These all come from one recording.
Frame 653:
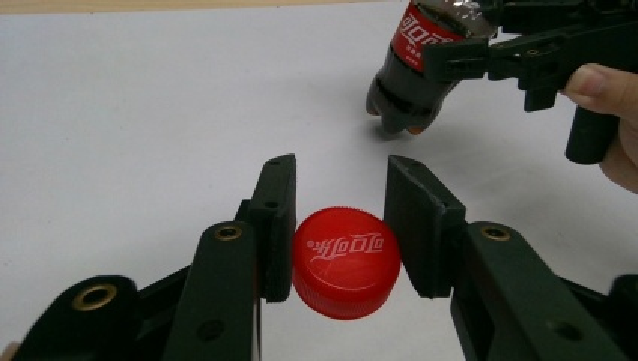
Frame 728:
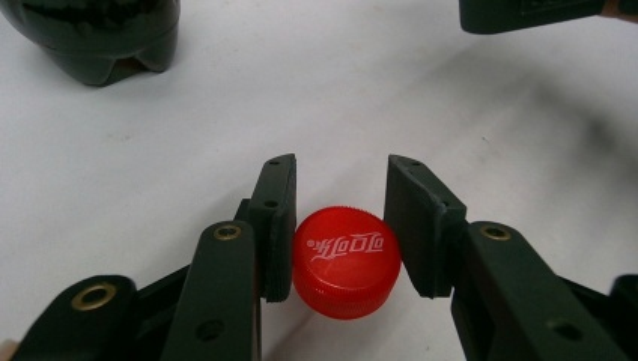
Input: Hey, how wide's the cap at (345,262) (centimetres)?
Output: 3
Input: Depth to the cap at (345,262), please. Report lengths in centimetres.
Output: 8
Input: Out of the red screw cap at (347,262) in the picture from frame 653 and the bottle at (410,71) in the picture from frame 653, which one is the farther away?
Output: bottle
